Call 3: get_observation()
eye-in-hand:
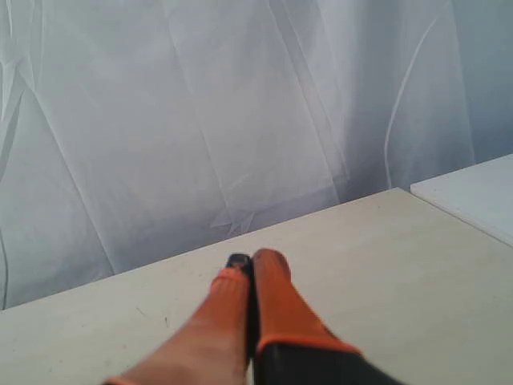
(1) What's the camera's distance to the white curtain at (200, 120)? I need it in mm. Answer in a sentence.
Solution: Relative to the camera, the white curtain at (200, 120) sits at a depth of 727 mm.
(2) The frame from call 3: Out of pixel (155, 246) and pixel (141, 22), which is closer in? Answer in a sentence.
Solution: Comparing how far pixel (155, 246) and pixel (141, 22) are from the camera, the nearer is pixel (141, 22).
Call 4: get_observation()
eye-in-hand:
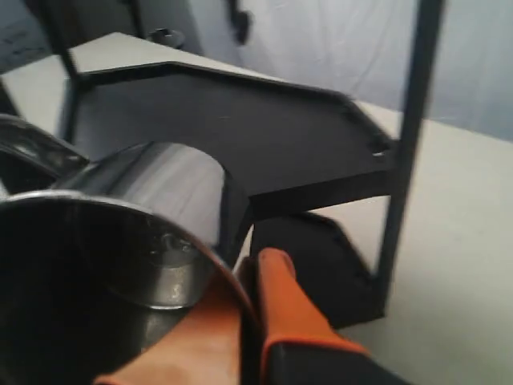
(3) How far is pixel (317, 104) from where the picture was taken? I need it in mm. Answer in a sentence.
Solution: The range from the camera to pixel (317, 104) is 325 mm.
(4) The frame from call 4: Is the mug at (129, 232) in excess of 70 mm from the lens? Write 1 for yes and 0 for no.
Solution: 1
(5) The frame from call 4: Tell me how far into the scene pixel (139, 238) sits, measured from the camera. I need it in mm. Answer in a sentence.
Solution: The camera depth at pixel (139, 238) is 151 mm.
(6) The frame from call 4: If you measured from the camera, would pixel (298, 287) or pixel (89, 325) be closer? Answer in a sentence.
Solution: Between pixel (298, 287) and pixel (89, 325), the one closer to the camera is pixel (298, 287).
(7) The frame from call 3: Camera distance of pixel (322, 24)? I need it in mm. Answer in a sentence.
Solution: The camera is separated from pixel (322, 24) by 720 mm.
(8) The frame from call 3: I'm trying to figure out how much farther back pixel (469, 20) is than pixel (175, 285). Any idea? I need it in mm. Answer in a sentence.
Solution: The depth of pixel (469, 20) minus the depth of pixel (175, 285) comes out to 146 mm.
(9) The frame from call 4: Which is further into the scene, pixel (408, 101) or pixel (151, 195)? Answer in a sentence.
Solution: Comparing pixel (408, 101) with pixel (151, 195), the object at greater depth is pixel (408, 101).
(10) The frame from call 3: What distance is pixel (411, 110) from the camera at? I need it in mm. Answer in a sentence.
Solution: Seen from the camera, pixel (411, 110) lies at a depth of 793 mm.
